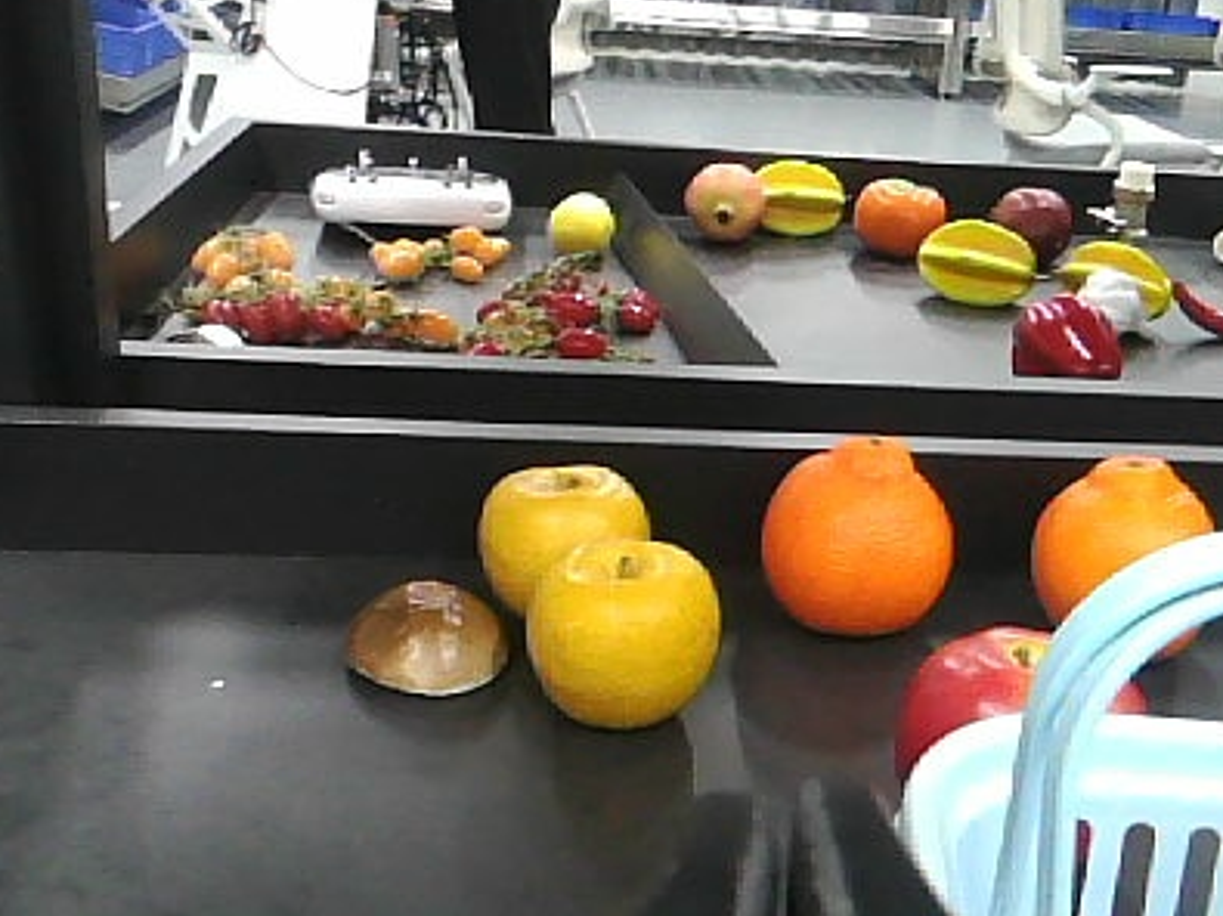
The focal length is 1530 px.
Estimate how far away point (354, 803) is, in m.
0.60
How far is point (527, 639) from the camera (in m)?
0.73
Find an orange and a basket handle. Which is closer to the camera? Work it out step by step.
Orange: pixel (859, 527), depth ≈ 72.5 cm
Basket handle: pixel (1215, 574), depth ≈ 24.6 cm
Depths: 24.6 < 72.5
Closer to the camera: basket handle
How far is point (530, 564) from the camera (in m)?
0.71
